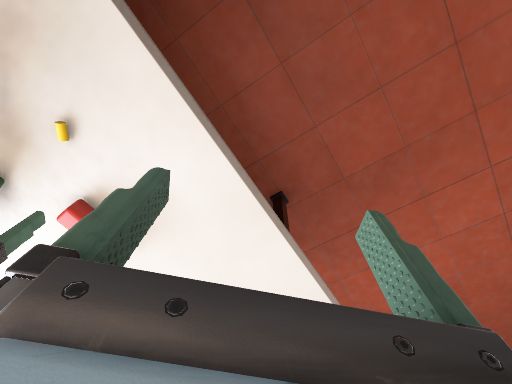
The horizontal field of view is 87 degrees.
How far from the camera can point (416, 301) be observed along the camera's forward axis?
0.327ft

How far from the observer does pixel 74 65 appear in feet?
1.344

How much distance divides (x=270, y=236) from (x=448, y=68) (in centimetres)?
107.7

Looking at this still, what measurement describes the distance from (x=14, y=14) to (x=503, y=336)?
271.5 centimetres

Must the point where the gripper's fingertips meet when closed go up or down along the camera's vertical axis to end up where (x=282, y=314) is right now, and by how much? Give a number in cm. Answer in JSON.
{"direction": "down", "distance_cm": 2.0}

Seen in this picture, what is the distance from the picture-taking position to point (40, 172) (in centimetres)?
49.6

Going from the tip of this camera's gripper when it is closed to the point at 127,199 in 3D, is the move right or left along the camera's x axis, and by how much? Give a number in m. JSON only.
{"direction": "left", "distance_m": 0.059}

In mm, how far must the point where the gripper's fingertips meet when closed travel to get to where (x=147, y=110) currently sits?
367

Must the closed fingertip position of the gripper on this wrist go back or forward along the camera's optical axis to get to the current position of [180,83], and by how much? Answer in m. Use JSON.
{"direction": "forward", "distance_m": 0.296}

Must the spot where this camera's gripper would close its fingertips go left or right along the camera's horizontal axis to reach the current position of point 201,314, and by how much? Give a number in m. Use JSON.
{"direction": "left", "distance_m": 0.018}

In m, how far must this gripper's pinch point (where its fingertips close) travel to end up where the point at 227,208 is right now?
0.370

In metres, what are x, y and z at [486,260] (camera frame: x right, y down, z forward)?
(1.289, 0.383, 1.494)

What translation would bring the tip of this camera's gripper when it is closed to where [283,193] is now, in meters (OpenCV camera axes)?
(0.132, 0.000, 1.191)

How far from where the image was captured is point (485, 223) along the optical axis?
4.545ft

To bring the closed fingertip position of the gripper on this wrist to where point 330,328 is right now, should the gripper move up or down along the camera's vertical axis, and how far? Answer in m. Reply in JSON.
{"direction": "down", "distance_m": 0.023}

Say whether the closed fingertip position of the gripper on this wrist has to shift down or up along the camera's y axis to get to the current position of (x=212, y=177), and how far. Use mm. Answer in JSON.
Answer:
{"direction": "up", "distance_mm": 34}

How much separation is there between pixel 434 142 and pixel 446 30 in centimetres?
44.1

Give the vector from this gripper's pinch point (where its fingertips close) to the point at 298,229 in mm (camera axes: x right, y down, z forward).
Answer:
(224, 196, 1295)

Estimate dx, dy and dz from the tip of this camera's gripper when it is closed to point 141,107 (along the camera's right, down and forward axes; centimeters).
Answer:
(-19.3, -14.5, 28.2)

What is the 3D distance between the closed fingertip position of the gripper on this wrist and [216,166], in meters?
0.338
